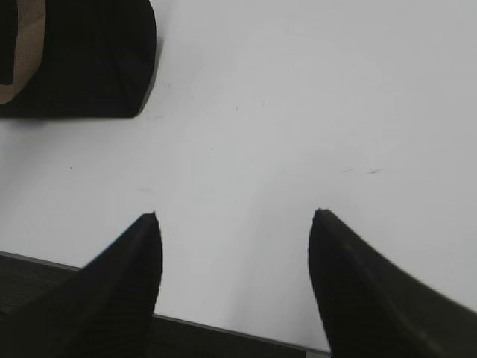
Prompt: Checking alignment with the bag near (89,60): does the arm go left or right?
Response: left

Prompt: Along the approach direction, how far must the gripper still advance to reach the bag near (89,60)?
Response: 289 millimetres

